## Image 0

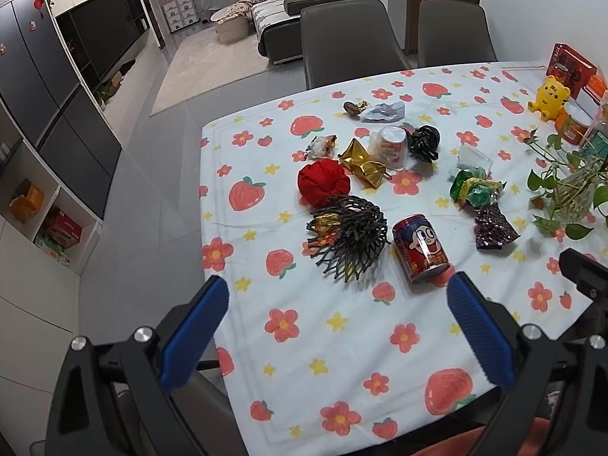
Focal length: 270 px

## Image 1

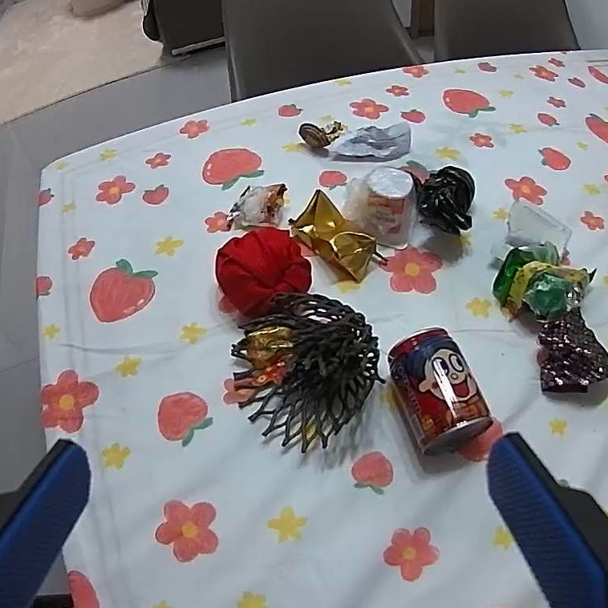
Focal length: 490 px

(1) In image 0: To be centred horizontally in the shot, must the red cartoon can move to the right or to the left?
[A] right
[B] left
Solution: B
